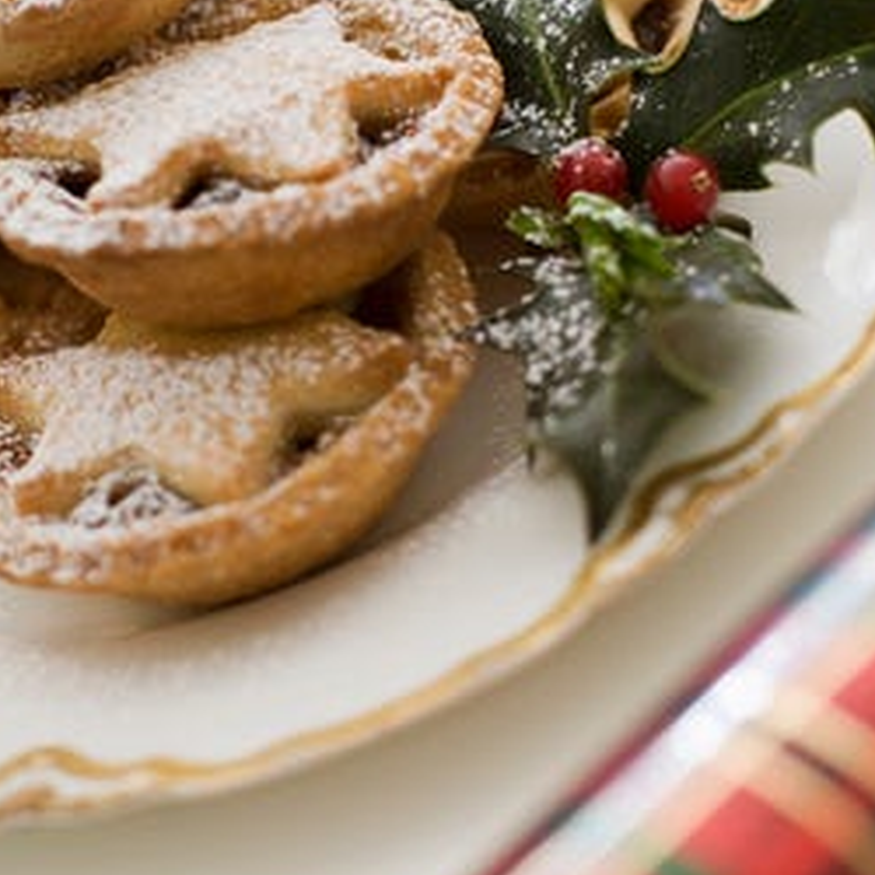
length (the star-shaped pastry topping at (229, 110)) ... 6.2 centimetres
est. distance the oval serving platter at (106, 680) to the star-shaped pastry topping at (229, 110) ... 8.3 centimetres
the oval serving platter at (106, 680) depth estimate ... 47.4 centimetres
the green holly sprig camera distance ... 49.4 centimetres
